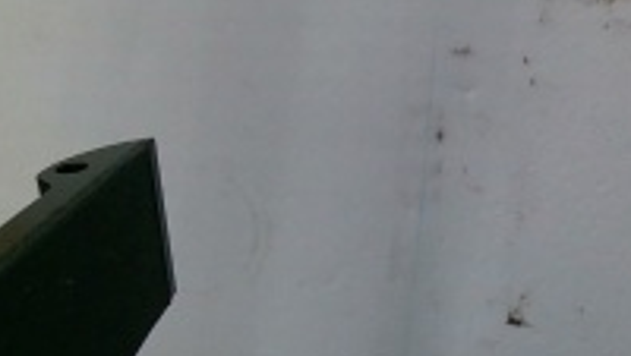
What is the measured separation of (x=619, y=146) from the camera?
23.6 centimetres

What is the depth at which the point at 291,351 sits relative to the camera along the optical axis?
270mm

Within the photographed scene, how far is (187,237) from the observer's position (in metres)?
0.273

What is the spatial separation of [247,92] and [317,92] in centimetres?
2.6

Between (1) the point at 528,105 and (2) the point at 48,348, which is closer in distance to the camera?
(2) the point at 48,348

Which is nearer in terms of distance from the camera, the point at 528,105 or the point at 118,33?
the point at 528,105

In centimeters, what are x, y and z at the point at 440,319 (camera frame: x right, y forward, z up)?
(4.8, 25.7, -5.4)

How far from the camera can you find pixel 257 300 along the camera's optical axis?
271 mm

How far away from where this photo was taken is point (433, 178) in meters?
0.251

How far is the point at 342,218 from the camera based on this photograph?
260 millimetres

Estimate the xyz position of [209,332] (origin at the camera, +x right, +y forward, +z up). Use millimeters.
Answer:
(-39, 276, -59)

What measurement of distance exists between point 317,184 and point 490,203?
0.065m

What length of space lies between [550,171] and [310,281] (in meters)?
0.099

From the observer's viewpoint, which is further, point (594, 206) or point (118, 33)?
point (118, 33)

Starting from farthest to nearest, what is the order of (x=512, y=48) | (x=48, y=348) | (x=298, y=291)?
(x=298, y=291) → (x=512, y=48) → (x=48, y=348)

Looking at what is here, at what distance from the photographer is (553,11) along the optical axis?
0.770 feet

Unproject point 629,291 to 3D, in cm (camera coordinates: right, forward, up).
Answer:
(11.7, 24.2, -4.3)

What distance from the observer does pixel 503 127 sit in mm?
244

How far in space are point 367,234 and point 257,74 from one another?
0.072 metres

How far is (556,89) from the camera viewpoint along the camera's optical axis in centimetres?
23.8

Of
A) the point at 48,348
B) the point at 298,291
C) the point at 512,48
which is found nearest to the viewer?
the point at 48,348
